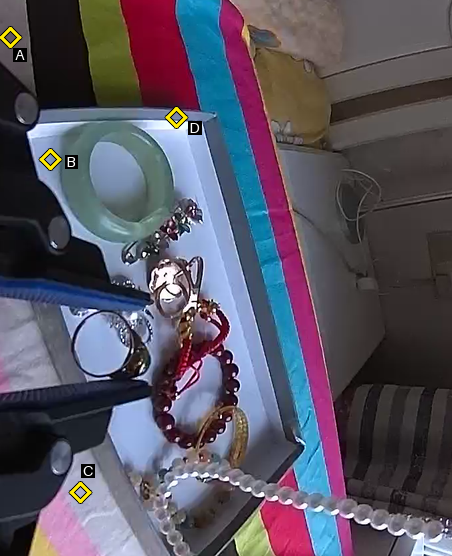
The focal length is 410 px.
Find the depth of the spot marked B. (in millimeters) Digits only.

219

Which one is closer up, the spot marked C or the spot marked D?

spot marked C

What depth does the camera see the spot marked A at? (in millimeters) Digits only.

203

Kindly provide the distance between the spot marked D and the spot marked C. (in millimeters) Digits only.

252

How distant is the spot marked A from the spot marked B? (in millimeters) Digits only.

94

